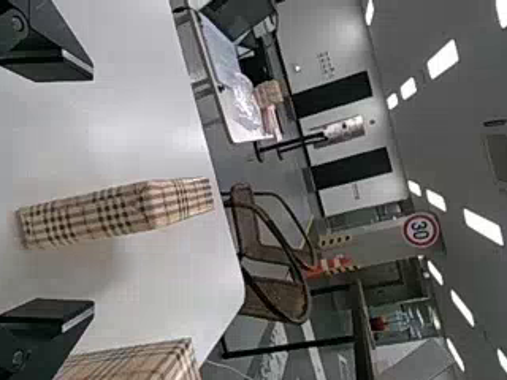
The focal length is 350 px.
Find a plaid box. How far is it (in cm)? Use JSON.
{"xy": [137, 208], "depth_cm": 20.7}
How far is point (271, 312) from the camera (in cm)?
128.1
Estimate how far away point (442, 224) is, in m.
7.215
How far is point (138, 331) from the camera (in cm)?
34.7
